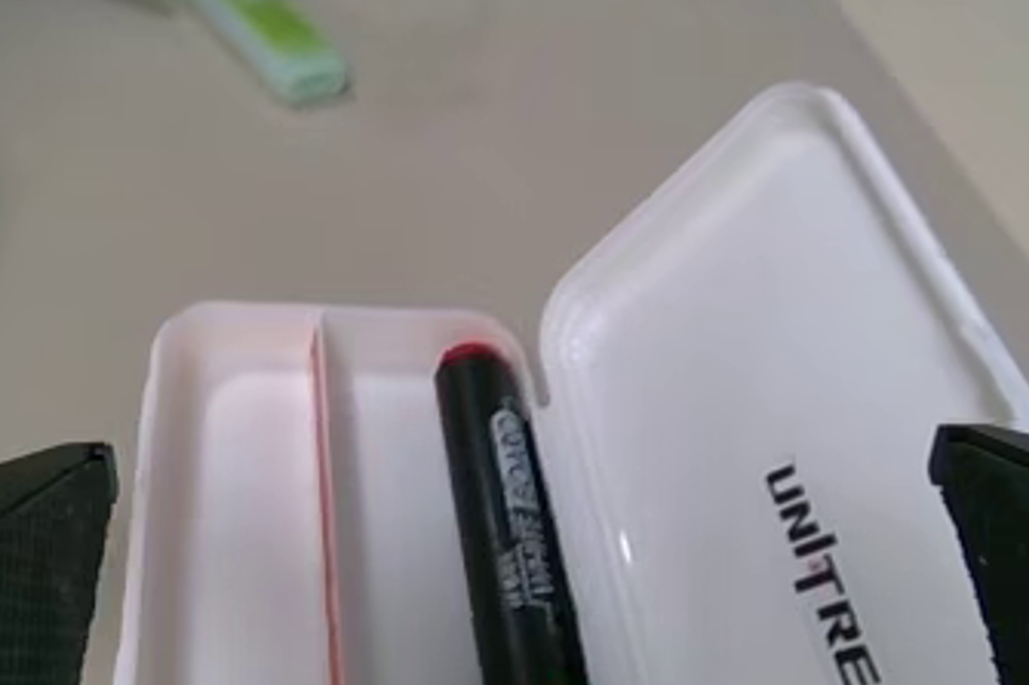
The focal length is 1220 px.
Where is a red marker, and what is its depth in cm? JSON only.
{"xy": [520, 600], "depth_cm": 23.7}
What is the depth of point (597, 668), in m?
0.232
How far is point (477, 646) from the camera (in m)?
0.239
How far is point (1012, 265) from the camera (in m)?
0.355
